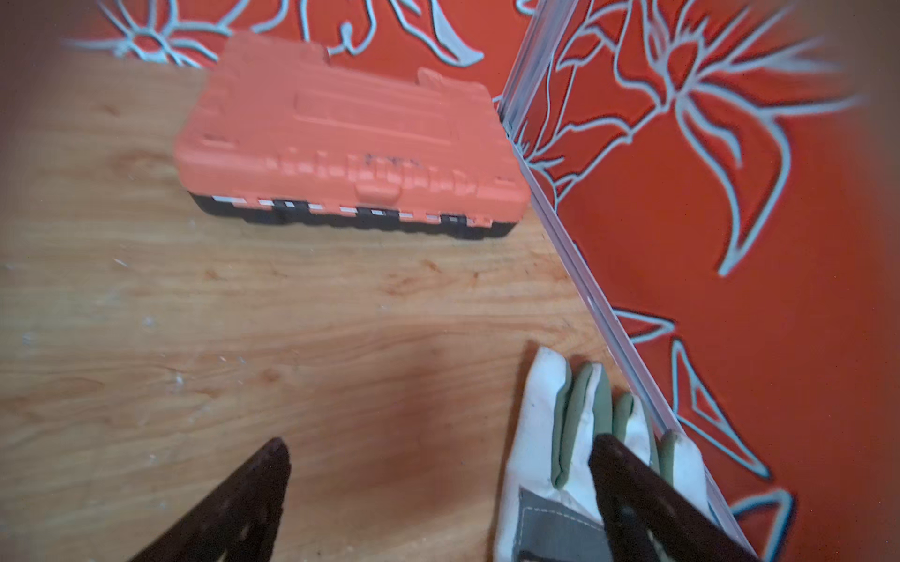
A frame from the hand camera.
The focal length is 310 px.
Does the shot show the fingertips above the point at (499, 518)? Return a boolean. true
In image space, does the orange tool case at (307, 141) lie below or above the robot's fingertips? above
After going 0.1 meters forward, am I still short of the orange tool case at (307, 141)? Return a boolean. true
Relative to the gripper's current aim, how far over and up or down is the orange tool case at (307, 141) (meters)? left by 0.103 / up by 0.065
